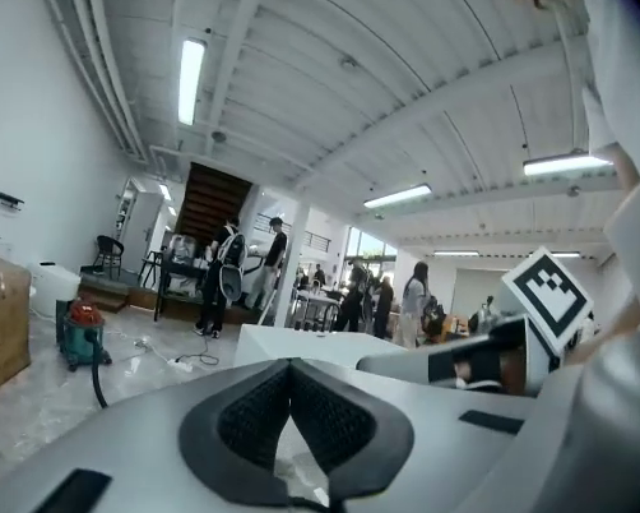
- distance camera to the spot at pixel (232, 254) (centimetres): 233.4
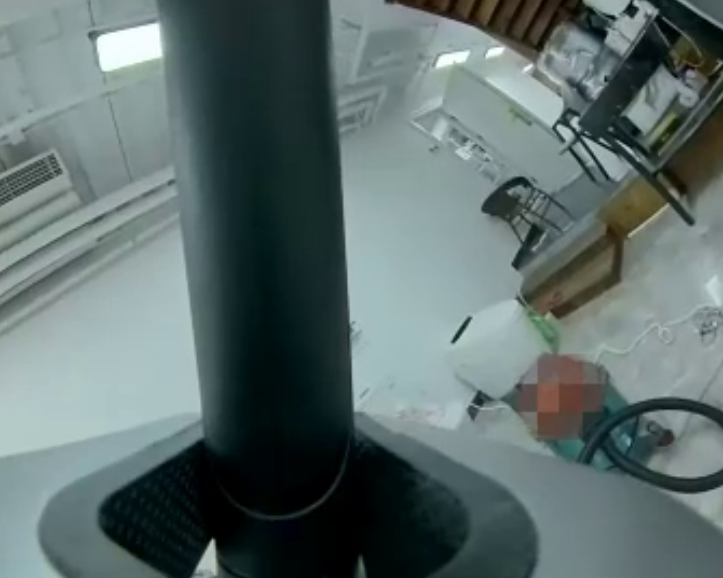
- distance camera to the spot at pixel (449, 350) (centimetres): 222.6
